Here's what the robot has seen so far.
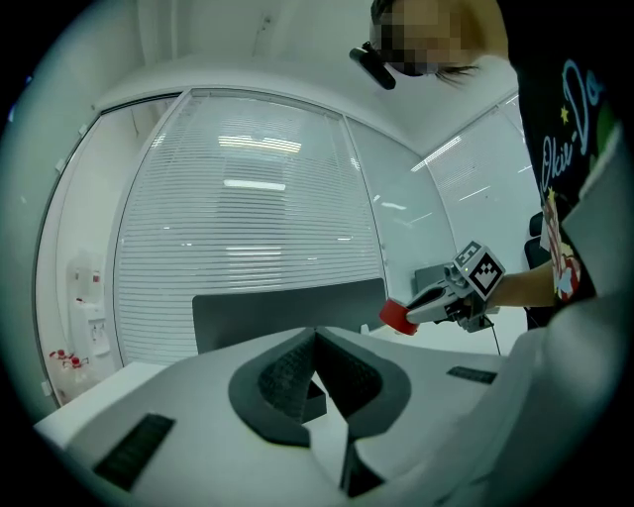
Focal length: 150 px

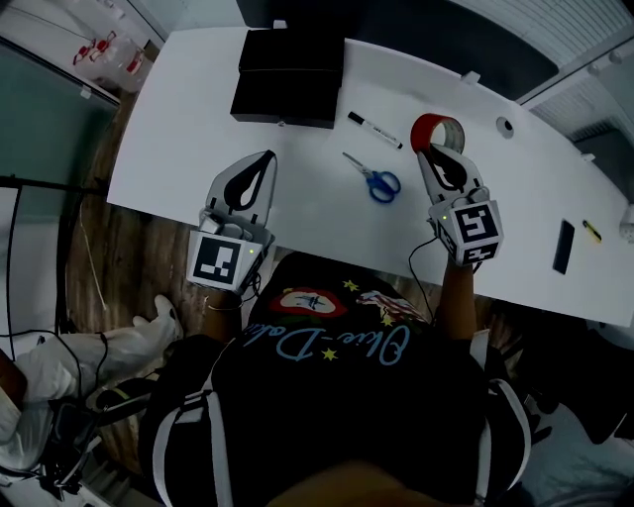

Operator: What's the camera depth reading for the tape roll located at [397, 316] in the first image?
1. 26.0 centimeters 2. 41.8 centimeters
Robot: 1. 26.0 centimeters
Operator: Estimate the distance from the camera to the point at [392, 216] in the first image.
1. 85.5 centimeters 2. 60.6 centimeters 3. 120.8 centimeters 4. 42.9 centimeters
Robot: 1. 85.5 centimeters
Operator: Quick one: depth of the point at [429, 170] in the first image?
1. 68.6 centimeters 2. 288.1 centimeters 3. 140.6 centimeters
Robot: 3. 140.6 centimeters
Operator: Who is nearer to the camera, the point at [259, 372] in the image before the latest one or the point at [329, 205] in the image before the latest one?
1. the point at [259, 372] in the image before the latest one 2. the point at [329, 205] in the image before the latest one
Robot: 1. the point at [259, 372] in the image before the latest one
